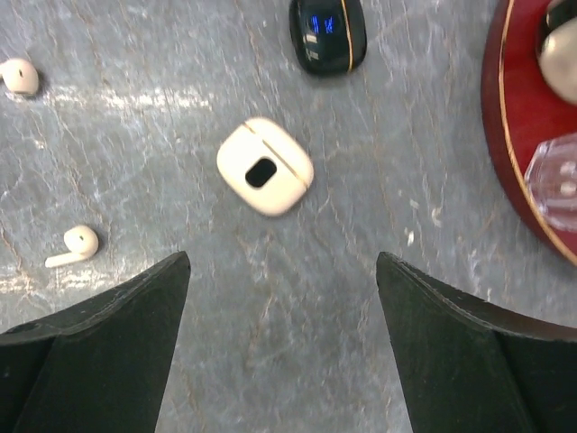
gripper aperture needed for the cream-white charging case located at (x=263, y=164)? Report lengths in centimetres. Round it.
Close to 5 cm.
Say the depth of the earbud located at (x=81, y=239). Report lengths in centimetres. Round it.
It's roughly 19 cm from the lens.
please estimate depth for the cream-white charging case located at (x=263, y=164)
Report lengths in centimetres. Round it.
Approximately 19 cm.
